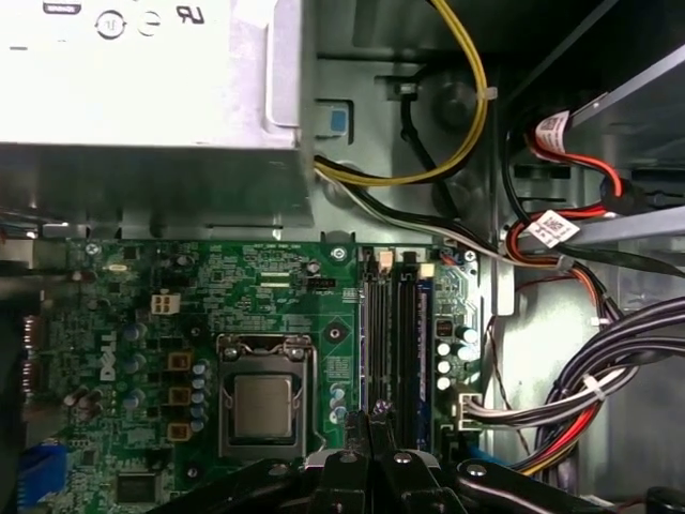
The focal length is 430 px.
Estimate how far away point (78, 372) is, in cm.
22.5
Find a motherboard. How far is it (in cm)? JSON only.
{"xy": [196, 359], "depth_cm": 22.7}
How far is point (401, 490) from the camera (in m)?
0.087
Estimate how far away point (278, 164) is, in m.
0.104
